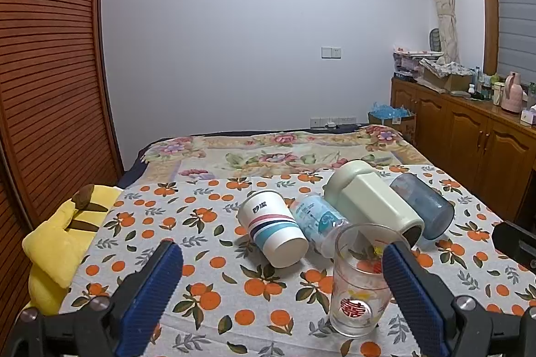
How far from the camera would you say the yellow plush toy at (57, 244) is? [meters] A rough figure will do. 0.42 meters
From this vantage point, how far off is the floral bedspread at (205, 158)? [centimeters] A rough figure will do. 127 centimeters
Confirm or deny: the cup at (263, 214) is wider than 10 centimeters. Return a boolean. False
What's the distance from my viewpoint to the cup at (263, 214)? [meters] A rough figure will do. 0.34 meters
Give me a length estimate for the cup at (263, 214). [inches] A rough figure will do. 4 inches
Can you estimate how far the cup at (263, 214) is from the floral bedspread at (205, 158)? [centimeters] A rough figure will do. 100 centimeters
